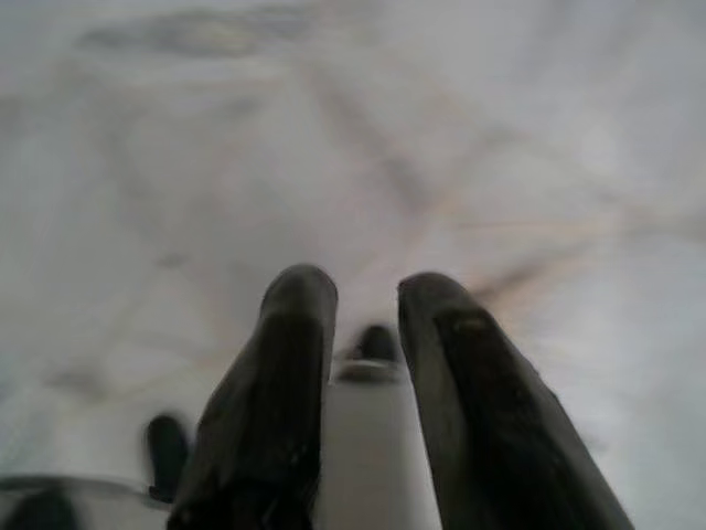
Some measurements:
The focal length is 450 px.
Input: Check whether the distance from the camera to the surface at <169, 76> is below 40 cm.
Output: no
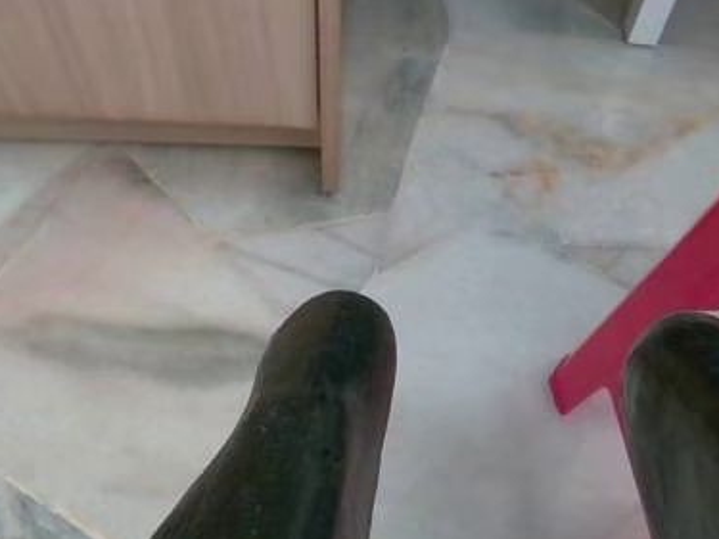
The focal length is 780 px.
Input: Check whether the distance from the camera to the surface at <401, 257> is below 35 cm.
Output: no
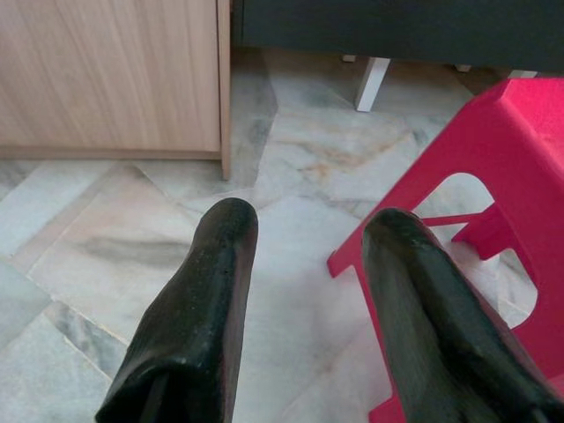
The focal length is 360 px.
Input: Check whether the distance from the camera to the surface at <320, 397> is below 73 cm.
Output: yes
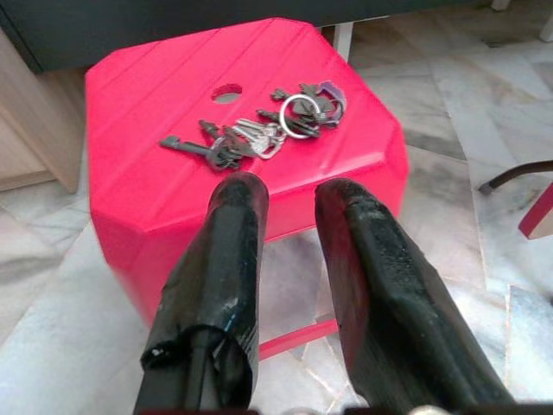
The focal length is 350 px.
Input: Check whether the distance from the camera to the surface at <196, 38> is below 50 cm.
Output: yes
